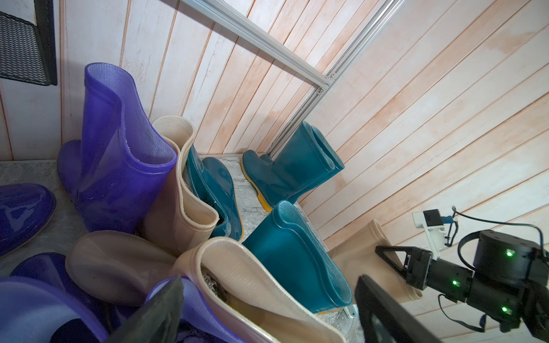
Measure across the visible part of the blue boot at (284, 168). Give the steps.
Physical span ~ 27.5 cm
Edges: (254, 186), (328, 143)
Apparent span = sqrt((328 - 254)**2 + (186 - 143)**2) = 86 px
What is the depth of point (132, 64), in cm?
35.9
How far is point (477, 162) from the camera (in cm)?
53.3
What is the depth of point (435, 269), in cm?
35.1
